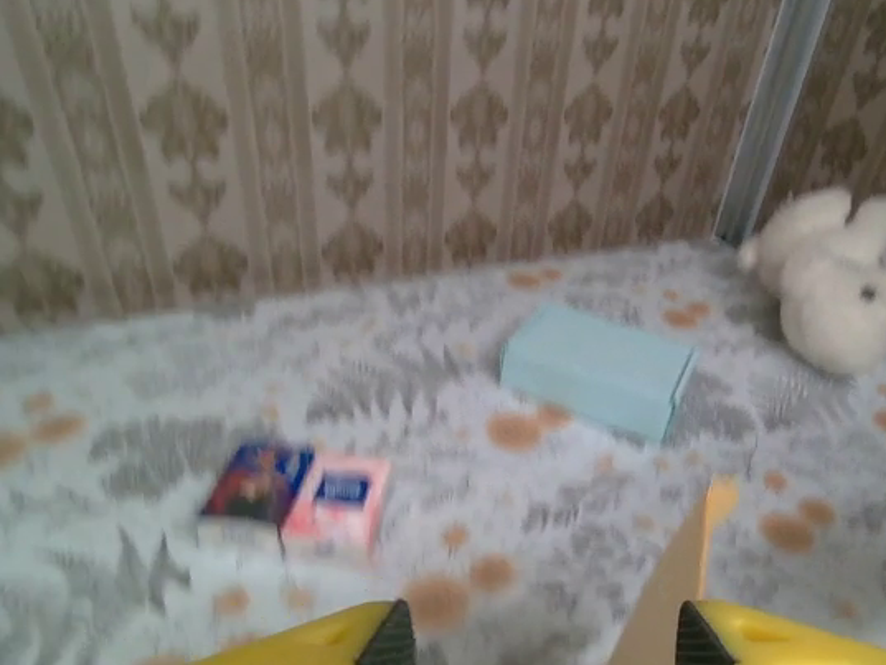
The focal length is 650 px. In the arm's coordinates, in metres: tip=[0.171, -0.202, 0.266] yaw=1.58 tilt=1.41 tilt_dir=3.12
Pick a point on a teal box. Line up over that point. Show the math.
Teal box: at (621, 377)
Spot straight below the gripper: below the image
Offset right in the image ~ 0.100 m
Offset up in the image ~ 0.384 m
Image right, in the arm's axes = (cos(yaw), sin(yaw)) = (cos(1.58), sin(1.58)) = (-0.009, 1.000)
Image up, in the arm's axes = (-sin(yaw), cos(yaw)) = (-1.000, -0.009)
Move = offset right * image right + offset up * image up = 0.100 * (-0.009, 1.000) + 0.384 * (-1.000, -0.009) = (-0.385, 0.097) m
New position = tip + move = (0.171, -0.202) + (-0.385, 0.097) = (-0.214, -0.105) m
Length of the move = sqrt((-0.385)**2 + 0.097**2) = 0.397 m
Lined up before moving (within 0.02 m)? 0.397 >= 0.02, so no
